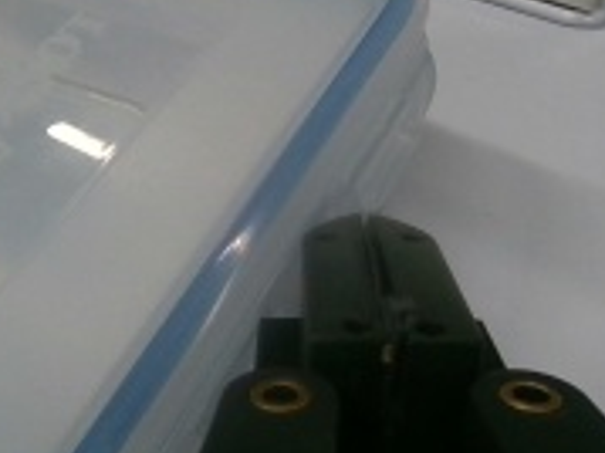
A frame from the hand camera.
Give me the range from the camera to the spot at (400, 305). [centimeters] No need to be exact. About 8 centimeters
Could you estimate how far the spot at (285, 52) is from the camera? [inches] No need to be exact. About 6 inches
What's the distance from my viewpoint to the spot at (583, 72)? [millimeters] About 205 millimeters
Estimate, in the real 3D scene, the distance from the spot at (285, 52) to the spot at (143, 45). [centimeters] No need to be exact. About 3 centimeters
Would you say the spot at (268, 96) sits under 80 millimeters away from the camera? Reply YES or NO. NO
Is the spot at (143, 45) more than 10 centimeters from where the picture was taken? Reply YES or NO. YES
